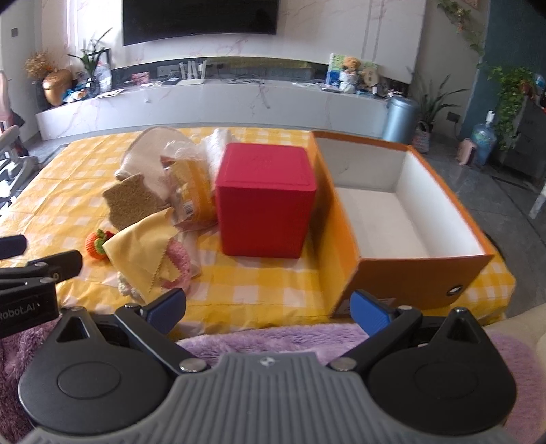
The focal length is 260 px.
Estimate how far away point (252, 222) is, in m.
0.32
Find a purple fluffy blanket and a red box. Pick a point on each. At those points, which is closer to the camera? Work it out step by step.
Purple fluffy blanket: at (328, 341), depth ≈ 22.3 cm
Red box: at (266, 185), depth ≈ 28.7 cm
Depths: 22.3 < 28.7
Closer: purple fluffy blanket
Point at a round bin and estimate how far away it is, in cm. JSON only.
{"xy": [402, 113], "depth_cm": 149.6}
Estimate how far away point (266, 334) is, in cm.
26.1
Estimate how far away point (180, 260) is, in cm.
29.6
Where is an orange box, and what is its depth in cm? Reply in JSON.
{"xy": [391, 232], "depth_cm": 42.2}
